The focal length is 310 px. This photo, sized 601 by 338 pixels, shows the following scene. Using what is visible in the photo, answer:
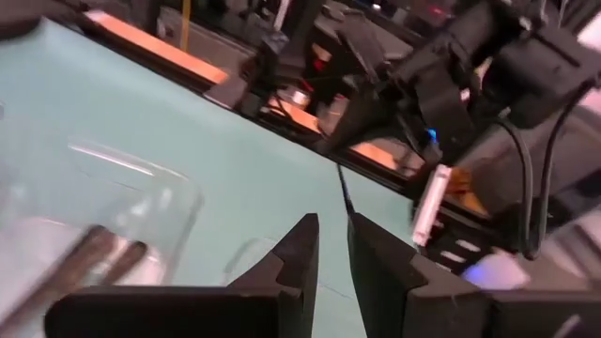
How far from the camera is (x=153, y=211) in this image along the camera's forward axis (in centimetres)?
35.8

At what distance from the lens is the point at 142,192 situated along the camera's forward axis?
0.37 m

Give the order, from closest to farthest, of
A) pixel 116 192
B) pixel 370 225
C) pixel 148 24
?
pixel 370 225 < pixel 116 192 < pixel 148 24

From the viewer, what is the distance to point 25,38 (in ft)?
1.57

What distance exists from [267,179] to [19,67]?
15.27 inches

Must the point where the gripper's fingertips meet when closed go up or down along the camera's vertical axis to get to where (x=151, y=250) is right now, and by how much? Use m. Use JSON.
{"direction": "down", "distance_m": 0.064}

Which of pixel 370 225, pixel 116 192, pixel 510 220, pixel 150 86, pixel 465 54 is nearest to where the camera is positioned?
pixel 370 225

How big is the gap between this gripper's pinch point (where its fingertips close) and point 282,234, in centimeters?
31.8

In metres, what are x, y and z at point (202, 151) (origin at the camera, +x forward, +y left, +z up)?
(0.467, 0.155, 0.032)

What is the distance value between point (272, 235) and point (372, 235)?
33.6cm

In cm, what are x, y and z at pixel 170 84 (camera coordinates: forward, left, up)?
(55.4, 24.3, 16.0)

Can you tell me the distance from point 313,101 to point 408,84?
0.70 m

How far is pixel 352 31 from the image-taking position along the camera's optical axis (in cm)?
26.4

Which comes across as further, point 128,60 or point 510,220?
point 510,220

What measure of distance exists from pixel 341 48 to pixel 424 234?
559mm

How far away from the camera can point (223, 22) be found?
3.17m

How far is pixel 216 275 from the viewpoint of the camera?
333 mm

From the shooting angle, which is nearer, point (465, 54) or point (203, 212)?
point (465, 54)

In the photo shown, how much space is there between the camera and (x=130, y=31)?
62.7 cm

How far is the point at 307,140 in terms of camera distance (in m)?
0.58

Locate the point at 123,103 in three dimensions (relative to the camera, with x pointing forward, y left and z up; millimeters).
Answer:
(468, 279, 106)

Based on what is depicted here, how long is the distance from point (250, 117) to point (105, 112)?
0.23 m

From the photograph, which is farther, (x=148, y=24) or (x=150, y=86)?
(x=148, y=24)

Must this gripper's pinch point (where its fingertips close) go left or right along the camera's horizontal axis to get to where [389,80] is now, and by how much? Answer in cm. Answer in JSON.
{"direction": "right", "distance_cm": 7.0}

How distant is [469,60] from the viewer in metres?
0.28

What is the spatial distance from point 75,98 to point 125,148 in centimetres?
12.0

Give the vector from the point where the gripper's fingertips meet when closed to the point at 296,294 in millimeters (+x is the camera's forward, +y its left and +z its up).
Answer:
(-59, 11, -1)
